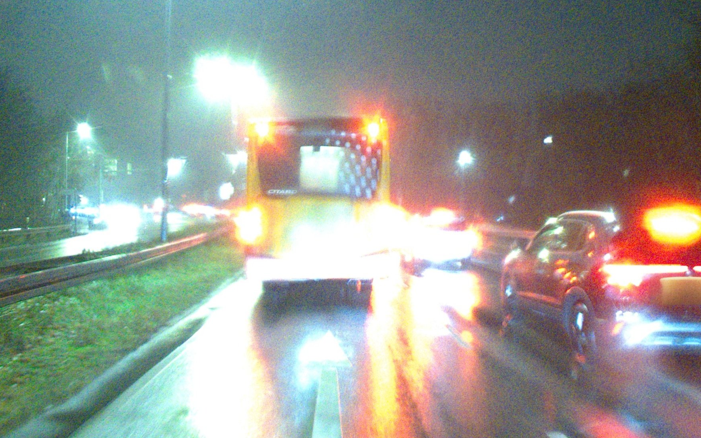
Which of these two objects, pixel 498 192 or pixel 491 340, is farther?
pixel 498 192

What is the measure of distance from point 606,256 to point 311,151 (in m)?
5.55

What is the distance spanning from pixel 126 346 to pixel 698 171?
2023cm

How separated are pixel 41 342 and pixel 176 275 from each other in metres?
6.63

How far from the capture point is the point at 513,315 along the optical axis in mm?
9222

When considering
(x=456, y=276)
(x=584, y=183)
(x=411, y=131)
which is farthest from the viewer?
(x=411, y=131)

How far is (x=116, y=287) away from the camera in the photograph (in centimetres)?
1048

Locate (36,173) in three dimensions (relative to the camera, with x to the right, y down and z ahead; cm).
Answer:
(-2142, -296, 4407)

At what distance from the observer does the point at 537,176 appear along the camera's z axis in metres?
48.6

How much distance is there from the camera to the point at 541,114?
4749 centimetres

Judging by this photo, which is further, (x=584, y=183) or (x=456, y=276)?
(x=584, y=183)

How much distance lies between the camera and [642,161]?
83.3ft

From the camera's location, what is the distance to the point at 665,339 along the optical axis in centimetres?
596

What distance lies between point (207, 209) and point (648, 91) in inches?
2166

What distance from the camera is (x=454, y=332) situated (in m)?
8.39

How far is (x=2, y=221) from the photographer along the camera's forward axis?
37082 millimetres

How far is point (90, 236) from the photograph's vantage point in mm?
11447

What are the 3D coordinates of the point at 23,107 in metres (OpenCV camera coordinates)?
(-22.79, -7.43, 44.99)

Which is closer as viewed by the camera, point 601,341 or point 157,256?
point 601,341

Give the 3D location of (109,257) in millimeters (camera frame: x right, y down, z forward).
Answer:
(-4165, 641, 11172)

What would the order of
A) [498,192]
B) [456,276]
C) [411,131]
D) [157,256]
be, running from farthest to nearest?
[498,192]
[411,131]
[456,276]
[157,256]

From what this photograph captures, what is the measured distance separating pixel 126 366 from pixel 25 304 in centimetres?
205

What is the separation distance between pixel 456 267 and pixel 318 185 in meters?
8.21
